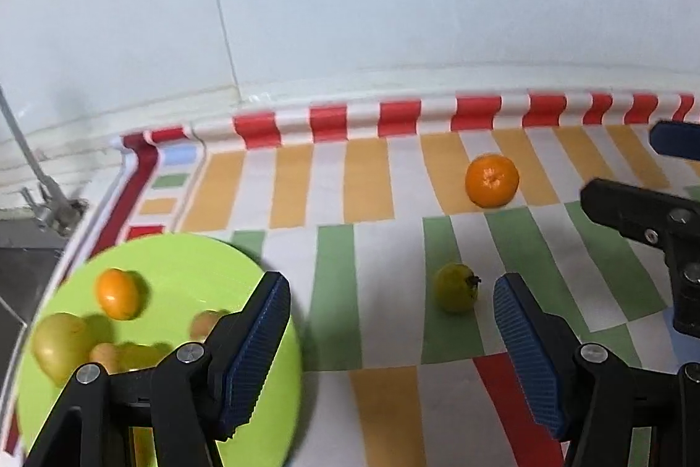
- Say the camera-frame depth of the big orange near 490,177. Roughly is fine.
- The camera is 0.27 meters from the big orange near 490,177.
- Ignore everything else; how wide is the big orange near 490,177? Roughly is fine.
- roughly 0.04 meters
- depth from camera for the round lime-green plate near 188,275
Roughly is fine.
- The round lime-green plate near 188,275 sits about 0.23 meters away.
